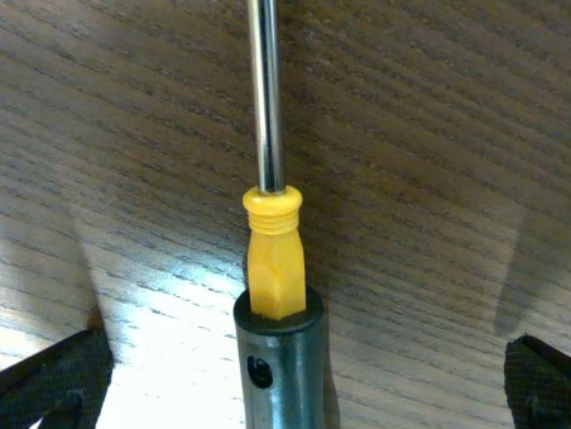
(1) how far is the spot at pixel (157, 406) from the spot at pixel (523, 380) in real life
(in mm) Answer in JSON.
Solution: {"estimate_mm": 88}
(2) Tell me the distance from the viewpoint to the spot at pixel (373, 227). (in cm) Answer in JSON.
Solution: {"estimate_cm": 8.6}
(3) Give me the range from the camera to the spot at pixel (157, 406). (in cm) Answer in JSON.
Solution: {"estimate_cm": 10.7}
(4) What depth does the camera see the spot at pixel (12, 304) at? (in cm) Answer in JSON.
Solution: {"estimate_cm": 9.5}
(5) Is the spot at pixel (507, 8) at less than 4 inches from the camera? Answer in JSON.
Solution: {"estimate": true}
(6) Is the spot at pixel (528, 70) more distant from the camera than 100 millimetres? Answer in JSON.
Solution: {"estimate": false}
